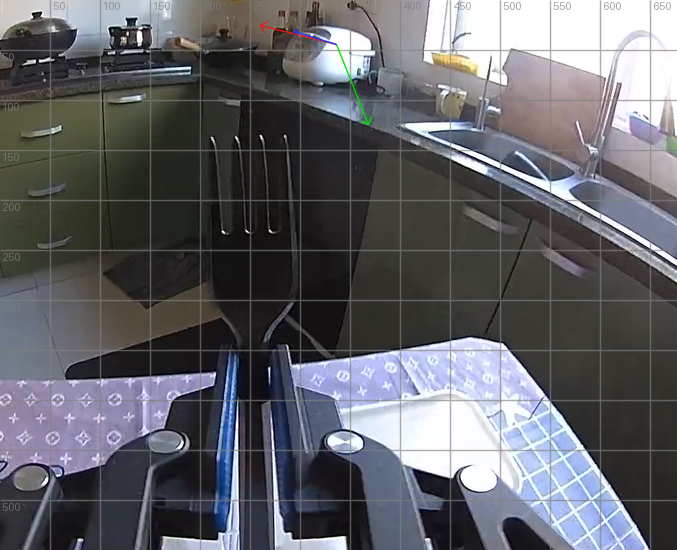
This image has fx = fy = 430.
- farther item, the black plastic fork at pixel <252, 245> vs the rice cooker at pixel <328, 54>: rice cooker
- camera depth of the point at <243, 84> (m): 1.284
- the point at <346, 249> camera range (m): 1.165
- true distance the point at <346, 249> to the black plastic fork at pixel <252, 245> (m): 1.045
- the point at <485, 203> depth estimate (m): 0.808
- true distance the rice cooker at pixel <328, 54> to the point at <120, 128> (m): 0.787
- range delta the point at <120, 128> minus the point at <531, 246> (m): 0.579
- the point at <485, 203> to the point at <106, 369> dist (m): 1.172
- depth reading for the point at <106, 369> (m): 1.196
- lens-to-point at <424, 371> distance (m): 0.428
